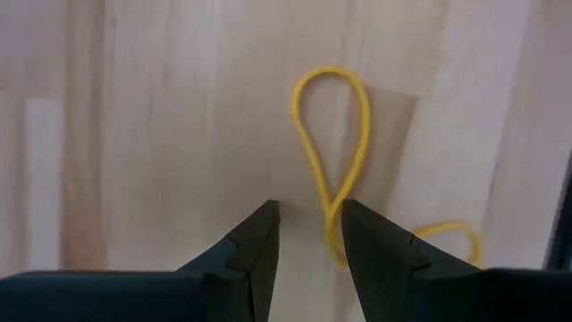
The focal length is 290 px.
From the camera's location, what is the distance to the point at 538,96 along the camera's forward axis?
0.13 meters

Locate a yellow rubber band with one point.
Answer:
(331,134)

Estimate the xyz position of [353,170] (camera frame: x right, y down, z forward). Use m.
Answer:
(0.025, 0.003, 0.112)

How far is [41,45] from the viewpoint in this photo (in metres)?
0.08

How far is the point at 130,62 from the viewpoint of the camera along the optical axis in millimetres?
88

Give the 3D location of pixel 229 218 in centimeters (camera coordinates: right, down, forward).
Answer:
(-2.1, 2.0, 10.4)

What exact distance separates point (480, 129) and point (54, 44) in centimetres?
16.0

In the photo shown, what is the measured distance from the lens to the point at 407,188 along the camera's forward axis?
0.12 metres

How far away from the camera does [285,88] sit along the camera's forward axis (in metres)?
0.10

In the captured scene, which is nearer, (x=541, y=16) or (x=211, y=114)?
(x=211, y=114)

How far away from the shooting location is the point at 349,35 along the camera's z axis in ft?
0.34

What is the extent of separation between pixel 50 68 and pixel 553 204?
22.3cm

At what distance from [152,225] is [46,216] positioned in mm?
31

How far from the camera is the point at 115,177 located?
92 mm

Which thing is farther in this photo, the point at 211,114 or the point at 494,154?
the point at 494,154

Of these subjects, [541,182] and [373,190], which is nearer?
[373,190]

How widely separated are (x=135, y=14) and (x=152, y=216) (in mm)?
63

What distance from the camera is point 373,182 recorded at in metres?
0.12
